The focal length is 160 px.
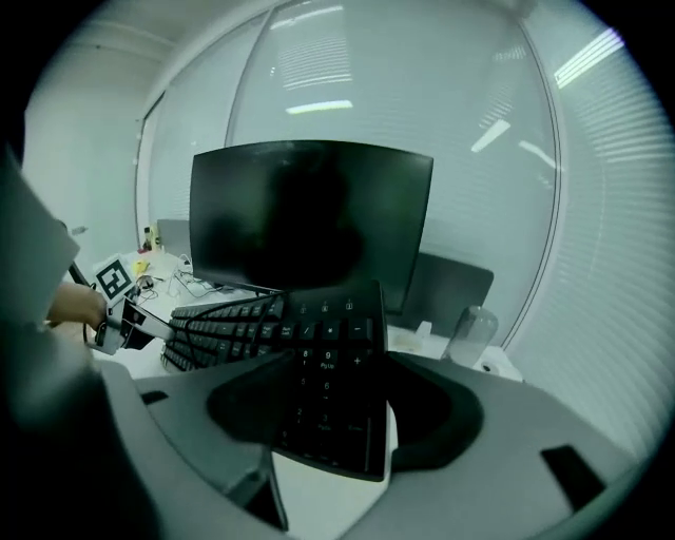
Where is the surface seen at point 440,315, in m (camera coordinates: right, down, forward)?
(0.299, 0.131, 0.419)

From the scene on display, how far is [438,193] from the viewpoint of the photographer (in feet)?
1.246

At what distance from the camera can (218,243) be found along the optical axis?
1.182 ft

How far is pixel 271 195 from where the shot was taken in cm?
31.8

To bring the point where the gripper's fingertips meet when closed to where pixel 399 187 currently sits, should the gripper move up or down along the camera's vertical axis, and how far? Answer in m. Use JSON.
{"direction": "up", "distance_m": 0.226}

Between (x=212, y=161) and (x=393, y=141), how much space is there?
49.6 cm

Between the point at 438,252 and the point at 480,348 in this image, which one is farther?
the point at 438,252

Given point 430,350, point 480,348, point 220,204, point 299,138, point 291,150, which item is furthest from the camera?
point 299,138

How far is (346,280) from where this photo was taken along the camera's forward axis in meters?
0.357

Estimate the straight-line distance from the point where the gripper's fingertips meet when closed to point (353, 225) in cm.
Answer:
26.7

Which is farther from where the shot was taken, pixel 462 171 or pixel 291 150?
pixel 462 171

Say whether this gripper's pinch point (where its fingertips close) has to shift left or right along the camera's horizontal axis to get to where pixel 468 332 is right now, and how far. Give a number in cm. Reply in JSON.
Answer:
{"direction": "right", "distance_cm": 24.2}

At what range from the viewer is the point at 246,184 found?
0.314m

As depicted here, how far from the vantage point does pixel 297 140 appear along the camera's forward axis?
281 millimetres

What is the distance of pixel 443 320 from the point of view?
1.380ft

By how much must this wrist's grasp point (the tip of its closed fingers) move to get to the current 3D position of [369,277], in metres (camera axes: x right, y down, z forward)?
(0.075, -0.039, 0.245)

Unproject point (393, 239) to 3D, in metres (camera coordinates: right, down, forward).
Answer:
(0.116, -0.067, 0.325)

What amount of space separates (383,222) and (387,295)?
0.166 metres

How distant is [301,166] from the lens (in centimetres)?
29.7

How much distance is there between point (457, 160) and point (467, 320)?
1.385 ft

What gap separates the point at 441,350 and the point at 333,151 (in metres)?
0.580

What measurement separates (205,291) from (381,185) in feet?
2.175

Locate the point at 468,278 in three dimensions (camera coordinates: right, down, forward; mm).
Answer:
(352, 20, 365)

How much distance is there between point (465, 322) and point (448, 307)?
18.5 centimetres

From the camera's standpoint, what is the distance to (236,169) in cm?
30.4

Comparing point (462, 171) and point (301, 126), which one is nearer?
point (462, 171)

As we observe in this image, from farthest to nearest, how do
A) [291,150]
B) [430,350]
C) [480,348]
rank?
[430,350], [291,150], [480,348]
